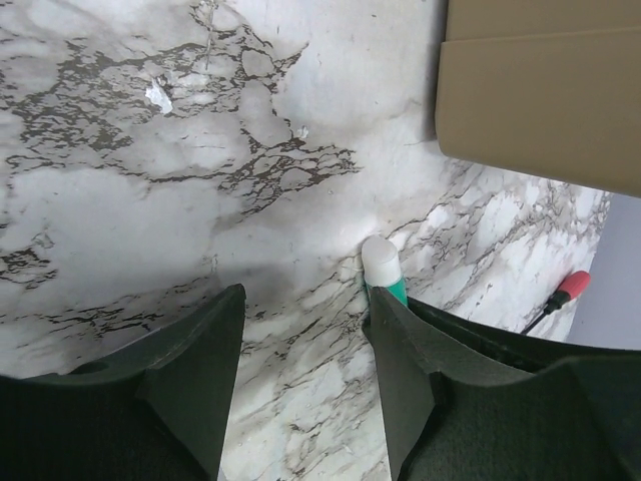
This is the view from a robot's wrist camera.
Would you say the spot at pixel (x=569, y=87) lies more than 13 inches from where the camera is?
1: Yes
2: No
2
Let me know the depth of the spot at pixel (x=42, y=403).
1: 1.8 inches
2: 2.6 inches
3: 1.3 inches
1
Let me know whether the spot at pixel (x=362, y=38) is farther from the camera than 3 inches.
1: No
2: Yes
2
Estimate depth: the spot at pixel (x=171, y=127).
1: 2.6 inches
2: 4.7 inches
2
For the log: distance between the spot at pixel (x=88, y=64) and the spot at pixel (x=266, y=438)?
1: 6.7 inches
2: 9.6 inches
1
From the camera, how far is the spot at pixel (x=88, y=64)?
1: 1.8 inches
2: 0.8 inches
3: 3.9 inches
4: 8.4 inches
3
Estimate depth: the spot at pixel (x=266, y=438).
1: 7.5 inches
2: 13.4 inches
1
